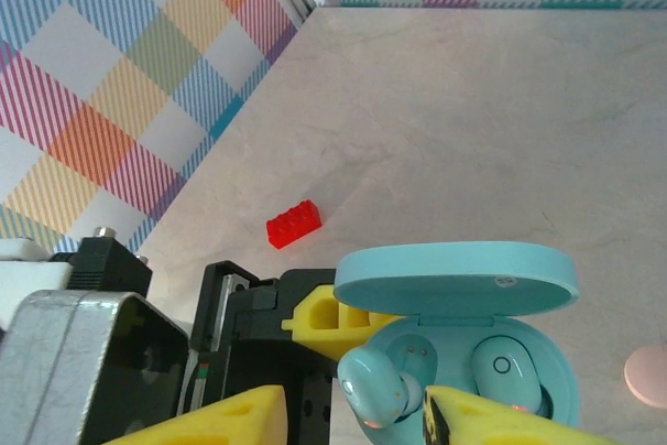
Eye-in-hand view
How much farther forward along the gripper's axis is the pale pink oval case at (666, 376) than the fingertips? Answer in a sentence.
The remaining forward travel before the fingers are even with the pale pink oval case at (666, 376) is 15 cm.
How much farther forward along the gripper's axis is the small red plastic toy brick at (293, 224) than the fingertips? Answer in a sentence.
The remaining forward travel before the fingers are even with the small red plastic toy brick at (293, 224) is 40 cm.
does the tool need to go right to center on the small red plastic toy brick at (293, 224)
no
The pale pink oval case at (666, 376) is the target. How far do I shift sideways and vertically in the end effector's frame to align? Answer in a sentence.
In the tool frame, pointing the fingers straight at the pale pink oval case at (666, 376) calls for a shift of 21 cm to the right and 13 cm down.
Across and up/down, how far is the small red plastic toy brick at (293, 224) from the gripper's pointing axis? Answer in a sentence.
Aligning the claw with the small red plastic toy brick at (293, 224) in the tool frame takes 7 cm to the left and 13 cm down.
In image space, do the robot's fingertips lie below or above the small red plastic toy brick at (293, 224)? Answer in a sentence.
In the photo, the robot's fingertips are below the small red plastic toy brick at (293, 224).
